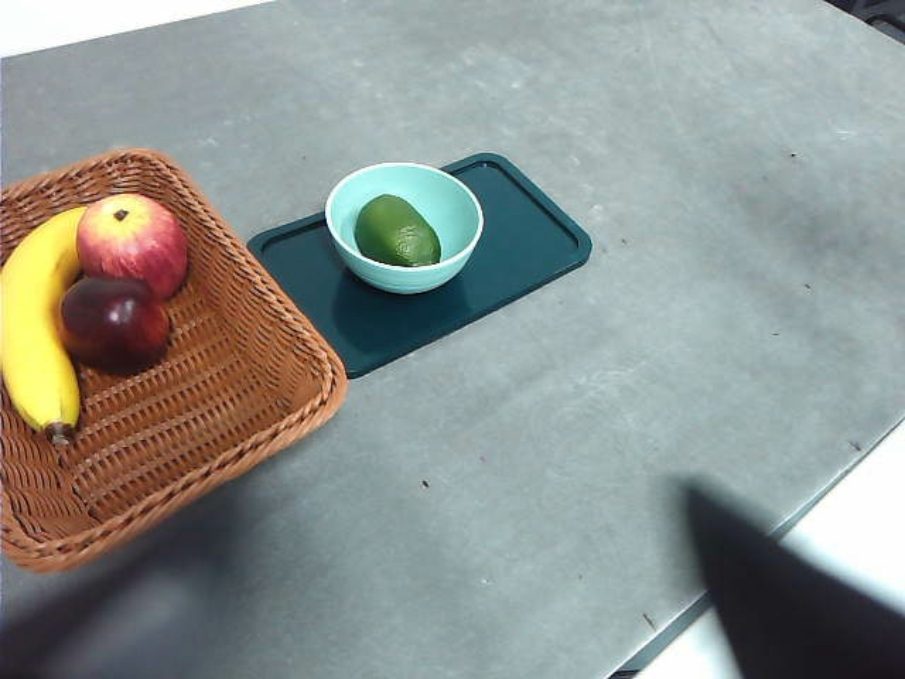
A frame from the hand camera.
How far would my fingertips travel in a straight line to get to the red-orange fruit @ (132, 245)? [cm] About 38.8 centimeters.
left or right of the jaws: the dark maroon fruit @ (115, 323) From what I can see, left.
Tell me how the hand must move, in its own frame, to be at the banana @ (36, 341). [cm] In the end effector's own frame, reaching the banana @ (36, 341) takes a move of 26.8 centimeters left, 7.1 centimeters down and 27.2 centimeters forward.
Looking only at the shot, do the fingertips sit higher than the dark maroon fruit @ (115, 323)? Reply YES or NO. NO.
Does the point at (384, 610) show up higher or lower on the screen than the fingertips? The point at (384, 610) is lower in the shot.
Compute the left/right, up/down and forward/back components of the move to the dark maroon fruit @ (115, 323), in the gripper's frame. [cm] You'd move 21.7 centimeters left, 6.0 centimeters down and 27.3 centimeters forward.
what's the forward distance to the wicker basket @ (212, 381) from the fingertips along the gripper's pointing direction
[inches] Around 11.9 inches forward.
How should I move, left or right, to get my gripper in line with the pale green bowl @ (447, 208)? From what I can see, left.
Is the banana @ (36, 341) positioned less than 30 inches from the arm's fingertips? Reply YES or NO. YES.
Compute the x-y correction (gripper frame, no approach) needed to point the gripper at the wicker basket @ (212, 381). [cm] In gripper coordinates, pointing the fingers straight at the wicker basket @ (212, 381) calls for a shift of 17.4 centimeters left and 11.2 centimeters down.
